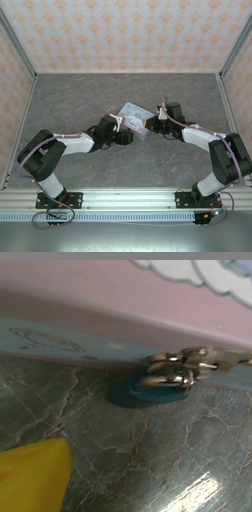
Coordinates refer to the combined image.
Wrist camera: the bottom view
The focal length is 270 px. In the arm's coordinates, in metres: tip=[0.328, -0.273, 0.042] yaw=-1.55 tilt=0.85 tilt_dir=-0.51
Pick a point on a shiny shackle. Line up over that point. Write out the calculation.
Shiny shackle: at (173, 380)
Going straight down, the gripper lands at: (137, 445)
Gap right in the picture ≈ -0.006 m, ignoring height (the point only appears right of the landing spot because of the viewpoint)
Gap up in the picture ≈ 0.022 m
Picture right, in the arm's axes = (cos(yaw), sin(yaw)) = (cos(-1.55), sin(-1.55)) = (0.021, -1.000)
Picture up, in the arm's axes = (-sin(yaw), cos(yaw)) = (1.000, 0.021)
Move = gap right × picture right + gap up × picture up = -0.006 × (0.021, -1.000) + 0.022 × (1.000, 0.021) = (0.022, 0.006) m
Target = tip + move = (0.328, -0.273) + (0.022, 0.006) = (0.350, -0.267) m
Length of the move = √(0.022² + 0.006²) = 0.023 m
Lined up already (within 0.02 m)? 0.023 ≥ 0.02, so no
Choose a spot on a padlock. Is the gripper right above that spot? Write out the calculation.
Padlock: at (147, 389)
Going straight down, the gripper lands at: (137, 445)
Gap right in the picture ≈ -0.009 m, ignoring height (the point only appears right of the landing spot because of the viewpoint)
Gap up in the picture ≈ 0.021 m
Picture right, in the arm's axes = (cos(yaw), sin(yaw)) = (cos(-1.55), sin(-1.55)) = (0.021, -1.000)
Picture up, in the arm's axes = (-sin(yaw), cos(yaw)) = (1.000, 0.021)
Move = gap right × picture right + gap up × picture up = -0.009 × (0.021, -1.000) + 0.021 × (1.000, 0.021) = (0.021, 0.009) m
Target = tip + move = (0.328, -0.273) + (0.021, 0.009) = (0.349, -0.264) m
Length of the move = √(0.021² + 0.009²) = 0.023 m
Lined up (within 0.02 m)? 0.023 ≥ 0.02, so no
